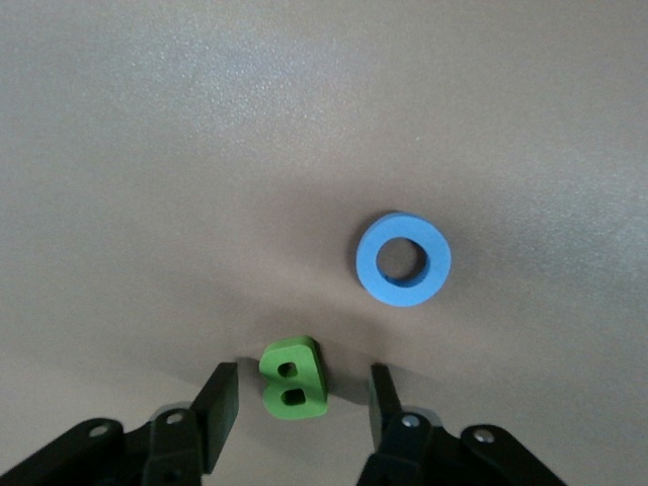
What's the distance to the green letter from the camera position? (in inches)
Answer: Depth: 6.0 inches.
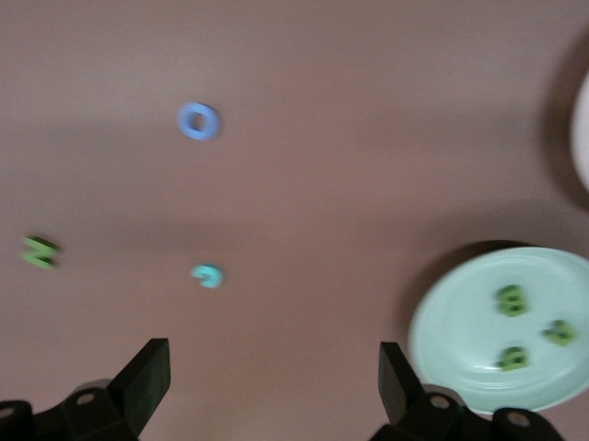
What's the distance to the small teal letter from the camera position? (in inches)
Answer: Depth: 15.0 inches.
